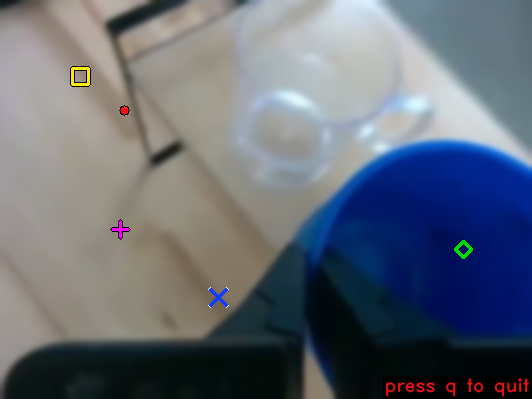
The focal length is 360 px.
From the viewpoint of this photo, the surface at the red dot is 379 millimeters away.
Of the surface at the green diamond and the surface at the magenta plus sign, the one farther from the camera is the surface at the magenta plus sign.
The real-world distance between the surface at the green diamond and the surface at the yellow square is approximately 392 millimeters.
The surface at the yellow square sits 384 millimeters from the camera.
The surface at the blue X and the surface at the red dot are 213 millimeters apart.
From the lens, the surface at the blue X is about 335 millimeters away.
